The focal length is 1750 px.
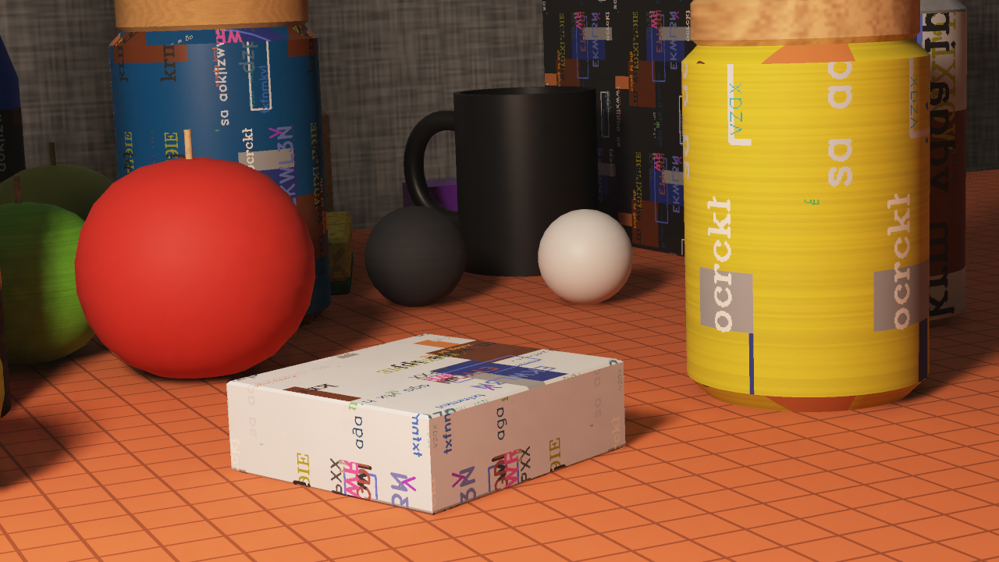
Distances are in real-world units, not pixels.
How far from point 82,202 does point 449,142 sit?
62.5 centimetres

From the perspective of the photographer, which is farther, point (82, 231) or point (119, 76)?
point (119, 76)

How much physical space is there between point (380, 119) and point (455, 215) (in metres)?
0.483

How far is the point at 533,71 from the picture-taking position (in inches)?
54.38

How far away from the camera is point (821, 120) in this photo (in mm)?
515

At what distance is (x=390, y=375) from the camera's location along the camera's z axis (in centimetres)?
48.6

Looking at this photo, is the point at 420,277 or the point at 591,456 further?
the point at 420,277

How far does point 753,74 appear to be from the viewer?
0.519 metres

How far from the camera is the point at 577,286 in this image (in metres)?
0.718

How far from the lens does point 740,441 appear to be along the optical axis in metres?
0.504

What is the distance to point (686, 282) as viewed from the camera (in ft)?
1.841

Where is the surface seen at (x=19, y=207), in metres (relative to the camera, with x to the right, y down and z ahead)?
(-0.175, -0.027, 0.639)

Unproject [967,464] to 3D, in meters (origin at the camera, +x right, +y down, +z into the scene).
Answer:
(0.126, 0.049, 0.472)

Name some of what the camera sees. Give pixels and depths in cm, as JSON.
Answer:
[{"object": "jar", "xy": [806, 202], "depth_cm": 51.9}, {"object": "mug", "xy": [512, 169], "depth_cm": 80.7}]

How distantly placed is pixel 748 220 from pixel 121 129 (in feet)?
0.916

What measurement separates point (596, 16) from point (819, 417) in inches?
16.39

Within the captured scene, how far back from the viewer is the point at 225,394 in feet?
1.930
